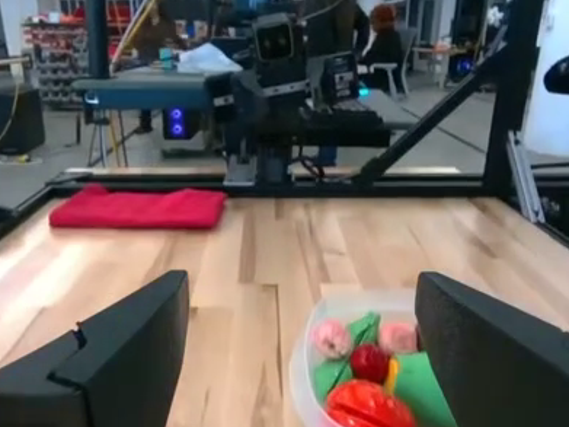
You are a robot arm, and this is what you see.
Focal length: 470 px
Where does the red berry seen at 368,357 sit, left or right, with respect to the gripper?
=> right
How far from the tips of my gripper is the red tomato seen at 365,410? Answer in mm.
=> 201 mm
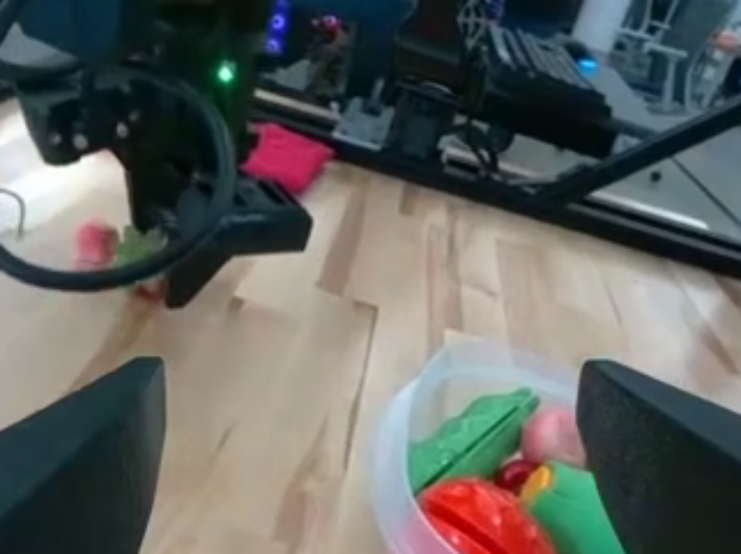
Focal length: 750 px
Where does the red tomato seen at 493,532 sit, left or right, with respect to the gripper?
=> right
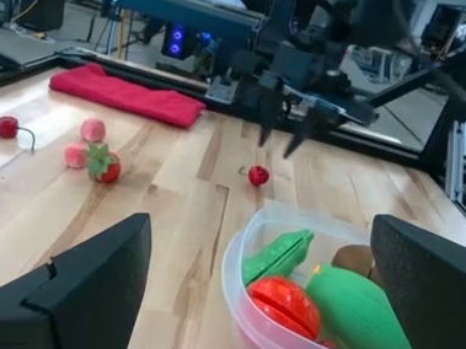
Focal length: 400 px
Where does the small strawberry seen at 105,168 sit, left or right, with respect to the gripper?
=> left
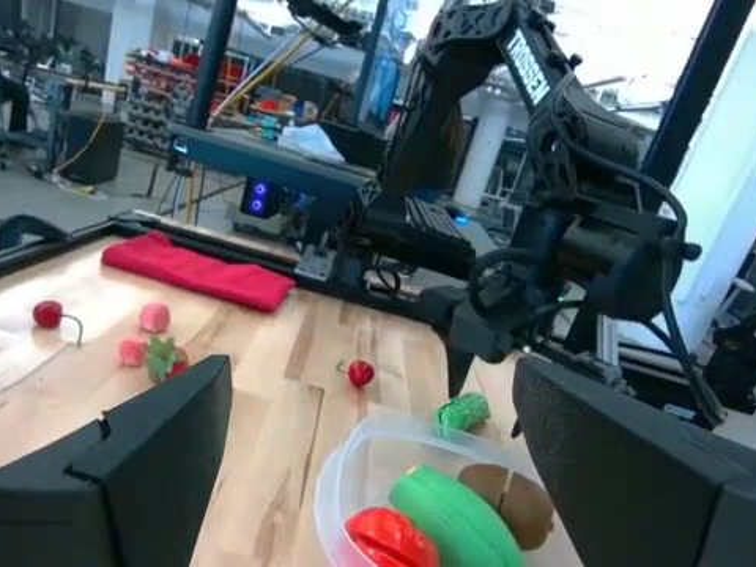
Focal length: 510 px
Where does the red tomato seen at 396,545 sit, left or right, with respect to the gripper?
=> right
